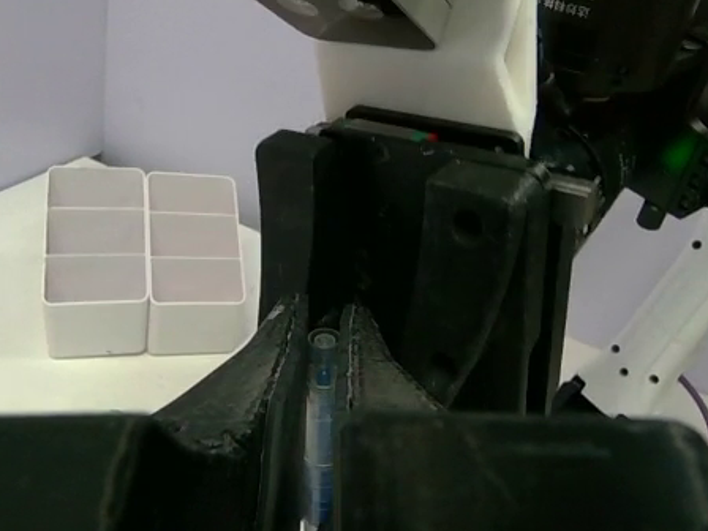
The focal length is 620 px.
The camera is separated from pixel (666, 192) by 0.24 m.
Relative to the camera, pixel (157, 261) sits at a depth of 0.62 m.
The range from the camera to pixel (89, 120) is 0.91 m.
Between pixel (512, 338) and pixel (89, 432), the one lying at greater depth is pixel (512, 338).
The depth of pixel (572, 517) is 0.03 m.
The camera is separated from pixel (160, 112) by 0.90 m.
